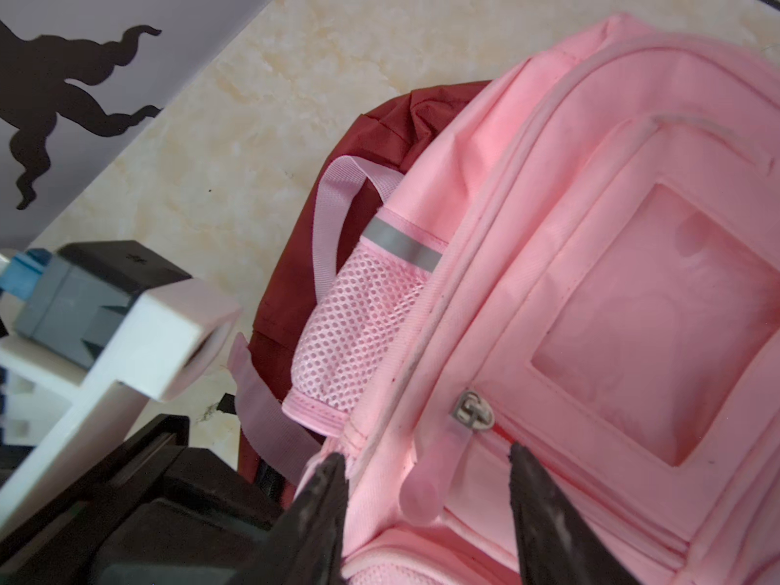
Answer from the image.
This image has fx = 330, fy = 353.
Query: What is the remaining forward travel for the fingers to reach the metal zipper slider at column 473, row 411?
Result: approx. 0.8 inches
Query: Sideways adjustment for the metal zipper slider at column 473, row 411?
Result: right: 0.6 inches
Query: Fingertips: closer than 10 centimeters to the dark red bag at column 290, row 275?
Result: no
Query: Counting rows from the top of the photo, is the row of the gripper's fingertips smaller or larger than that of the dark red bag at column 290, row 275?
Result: larger
